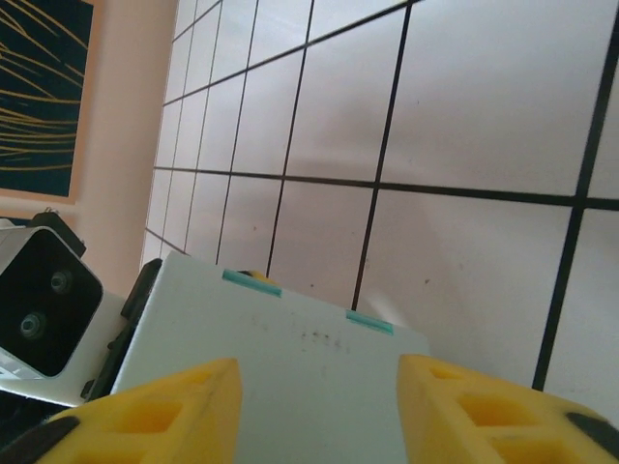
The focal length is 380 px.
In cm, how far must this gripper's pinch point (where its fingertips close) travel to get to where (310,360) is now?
2.4

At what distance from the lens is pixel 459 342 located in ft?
0.54

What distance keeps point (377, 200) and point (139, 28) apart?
622 mm

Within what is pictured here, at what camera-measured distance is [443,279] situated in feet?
0.57

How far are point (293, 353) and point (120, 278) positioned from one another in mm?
642

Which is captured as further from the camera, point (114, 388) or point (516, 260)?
point (516, 260)

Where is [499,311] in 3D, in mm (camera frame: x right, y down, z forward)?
(76, 30, 151)

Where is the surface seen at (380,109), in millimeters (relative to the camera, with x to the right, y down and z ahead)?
(40, -71, 215)

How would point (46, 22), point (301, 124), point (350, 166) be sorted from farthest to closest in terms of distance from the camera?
point (46, 22), point (301, 124), point (350, 166)

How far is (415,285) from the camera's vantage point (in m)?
0.18

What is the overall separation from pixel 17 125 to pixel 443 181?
650 mm

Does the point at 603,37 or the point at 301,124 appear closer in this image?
the point at 603,37

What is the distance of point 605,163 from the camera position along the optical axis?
0.13m

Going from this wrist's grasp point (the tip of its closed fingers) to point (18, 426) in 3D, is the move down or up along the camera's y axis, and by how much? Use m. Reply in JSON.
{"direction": "down", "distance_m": 0.059}

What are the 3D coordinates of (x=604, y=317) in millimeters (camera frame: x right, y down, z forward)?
(97, 27, 124)

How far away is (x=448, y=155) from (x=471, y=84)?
0.03 m

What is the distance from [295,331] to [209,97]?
15.33 inches

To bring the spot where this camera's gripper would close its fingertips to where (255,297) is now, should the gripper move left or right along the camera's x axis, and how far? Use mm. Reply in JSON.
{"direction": "left", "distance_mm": 19}

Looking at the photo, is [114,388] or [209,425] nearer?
[209,425]

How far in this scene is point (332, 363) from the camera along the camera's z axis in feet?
0.39

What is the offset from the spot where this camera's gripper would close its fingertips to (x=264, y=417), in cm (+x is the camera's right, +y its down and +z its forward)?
(-1.4, 1.4, 0.9)

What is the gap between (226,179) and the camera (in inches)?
14.92

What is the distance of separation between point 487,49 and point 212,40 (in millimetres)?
378

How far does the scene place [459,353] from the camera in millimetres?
163

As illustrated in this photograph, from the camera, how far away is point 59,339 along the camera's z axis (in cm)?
13.8

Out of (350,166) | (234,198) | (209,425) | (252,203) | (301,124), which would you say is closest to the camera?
(209,425)

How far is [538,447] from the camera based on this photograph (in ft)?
0.19
